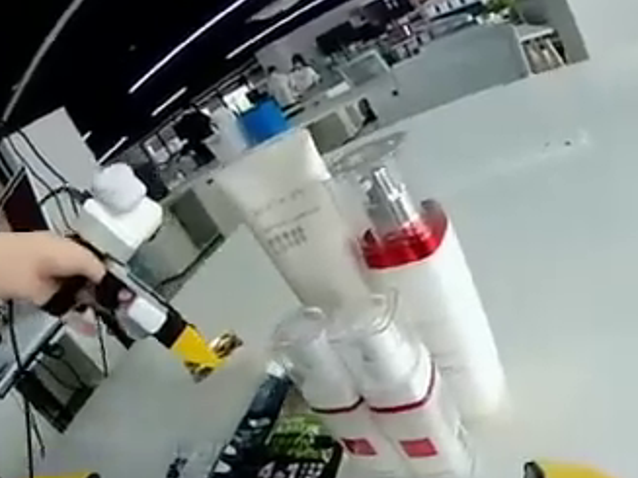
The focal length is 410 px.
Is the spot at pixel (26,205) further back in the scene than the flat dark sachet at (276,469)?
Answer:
yes
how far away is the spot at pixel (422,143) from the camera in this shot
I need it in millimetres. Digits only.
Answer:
795
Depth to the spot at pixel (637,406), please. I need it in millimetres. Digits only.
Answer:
156
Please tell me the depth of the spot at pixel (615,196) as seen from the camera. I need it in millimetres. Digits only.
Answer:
322
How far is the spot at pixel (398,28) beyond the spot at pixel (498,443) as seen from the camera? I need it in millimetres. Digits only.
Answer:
3912
